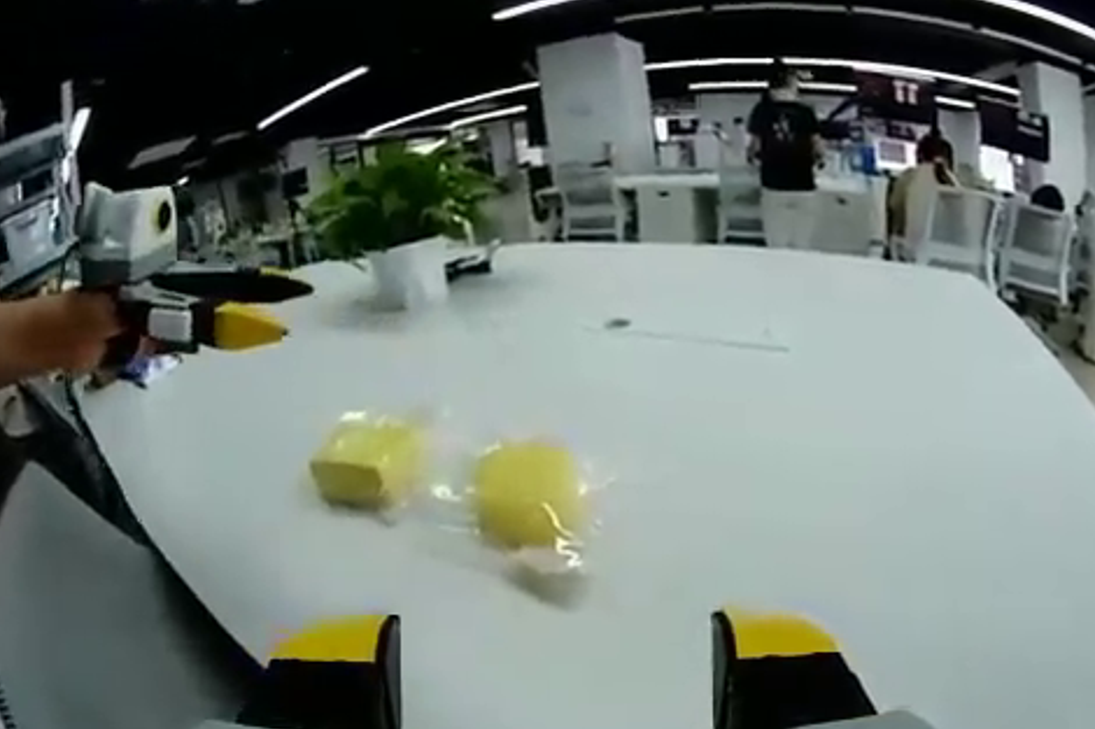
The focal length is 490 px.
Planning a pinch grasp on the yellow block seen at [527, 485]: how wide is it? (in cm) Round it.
7
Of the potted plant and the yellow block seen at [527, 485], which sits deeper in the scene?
potted plant
